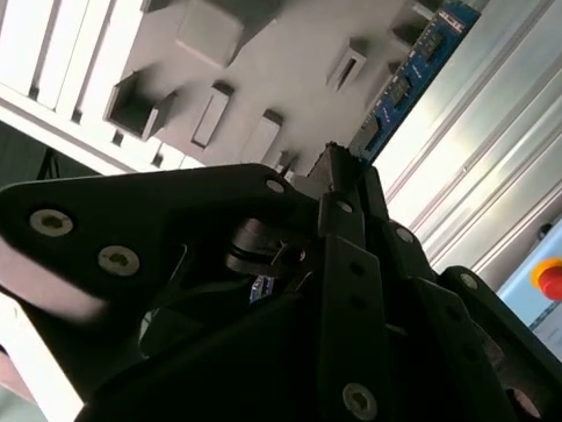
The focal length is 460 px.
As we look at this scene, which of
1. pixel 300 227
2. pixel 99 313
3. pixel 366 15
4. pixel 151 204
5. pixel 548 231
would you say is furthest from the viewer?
pixel 548 231

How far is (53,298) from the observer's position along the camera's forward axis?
0.07 metres

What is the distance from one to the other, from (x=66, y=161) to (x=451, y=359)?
150.4 centimetres

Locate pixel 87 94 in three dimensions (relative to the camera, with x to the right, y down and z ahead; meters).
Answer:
(-0.169, -0.102, 0.415)

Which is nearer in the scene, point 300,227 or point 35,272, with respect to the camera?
point 35,272

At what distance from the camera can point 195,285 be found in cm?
10.7

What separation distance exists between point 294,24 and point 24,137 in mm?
1310

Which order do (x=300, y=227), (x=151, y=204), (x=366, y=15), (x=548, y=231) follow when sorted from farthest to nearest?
(x=548, y=231), (x=366, y=15), (x=300, y=227), (x=151, y=204)

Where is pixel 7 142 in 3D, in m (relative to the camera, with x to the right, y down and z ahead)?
(-0.820, -0.206, 1.431)

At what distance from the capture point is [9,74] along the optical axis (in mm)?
414

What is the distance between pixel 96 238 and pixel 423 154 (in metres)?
0.35

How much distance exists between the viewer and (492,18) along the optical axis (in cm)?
33.1

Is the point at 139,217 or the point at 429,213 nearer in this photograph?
the point at 139,217

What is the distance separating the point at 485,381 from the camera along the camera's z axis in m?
0.08

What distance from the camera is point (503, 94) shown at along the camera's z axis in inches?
14.10

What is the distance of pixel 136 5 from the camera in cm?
36.6

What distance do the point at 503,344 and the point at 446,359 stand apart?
36 mm

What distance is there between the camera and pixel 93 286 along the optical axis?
71mm

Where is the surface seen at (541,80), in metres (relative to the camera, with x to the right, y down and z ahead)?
(0.206, -0.103, 0.348)

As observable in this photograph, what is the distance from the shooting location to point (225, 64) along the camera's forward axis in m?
0.23

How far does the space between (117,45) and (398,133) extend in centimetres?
24.4

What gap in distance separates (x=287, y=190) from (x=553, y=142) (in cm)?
34.3
